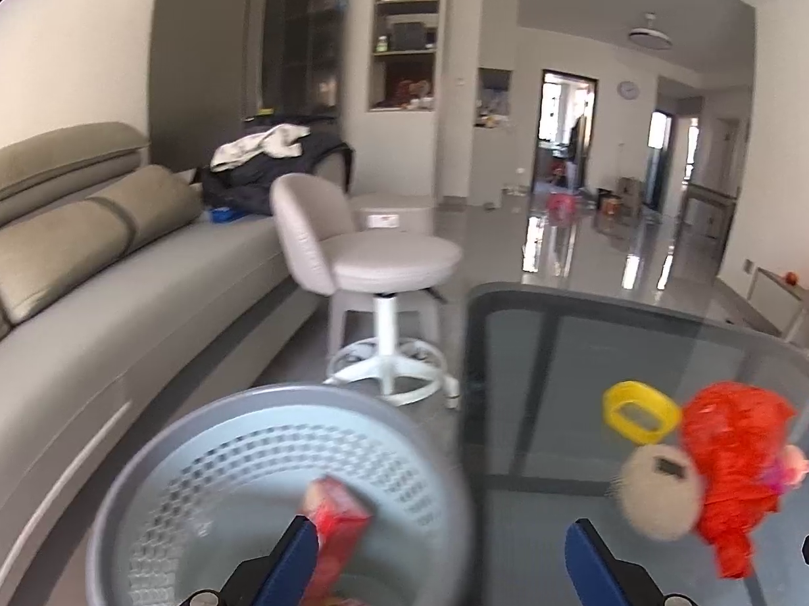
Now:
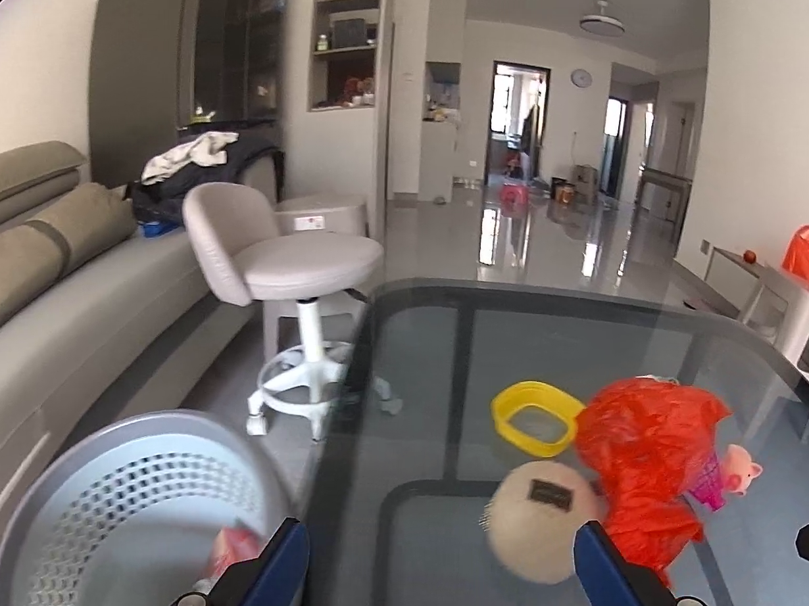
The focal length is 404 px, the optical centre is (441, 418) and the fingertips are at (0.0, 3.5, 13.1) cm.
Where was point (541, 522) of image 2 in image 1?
[667, 488]
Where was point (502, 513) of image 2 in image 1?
[635, 482]
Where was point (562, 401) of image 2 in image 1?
[655, 399]
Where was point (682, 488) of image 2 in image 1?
[764, 469]
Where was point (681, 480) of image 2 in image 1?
[764, 462]
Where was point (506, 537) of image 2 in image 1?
[640, 500]
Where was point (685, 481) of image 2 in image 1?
[766, 463]
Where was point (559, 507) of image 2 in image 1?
[677, 478]
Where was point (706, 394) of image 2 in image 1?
[779, 397]
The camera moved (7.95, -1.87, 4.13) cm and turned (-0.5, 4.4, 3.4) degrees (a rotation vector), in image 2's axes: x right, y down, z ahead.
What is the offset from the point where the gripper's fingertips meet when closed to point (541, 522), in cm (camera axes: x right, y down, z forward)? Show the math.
Match in image 1: (667, 488)
Lens distortion: too large to triangulate
Depth ~ 20.2 cm
Right of the camera ~ 5.2 cm
Down from the camera ~ 5.4 cm
From the fingertips = (right, down, depth) - fingertips = (5.2, 5.4, 20.2) - (0.0, 3.5, 13.1) = (5.2, 1.9, 7.1) cm
Between the fingers? no
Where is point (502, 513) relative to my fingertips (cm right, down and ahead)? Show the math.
Match in image 1: (635, 482)
Lens distortion: too large to triangulate
Depth ~ 21.2 cm
Right of the camera ~ 3.3 cm
Down from the camera ~ 5.1 cm
From the fingertips = (right, down, depth) - fingertips = (3.3, 5.1, 21.2) - (0.0, 3.5, 13.1) = (3.3, 1.6, 8.1) cm
Between the fingers? no
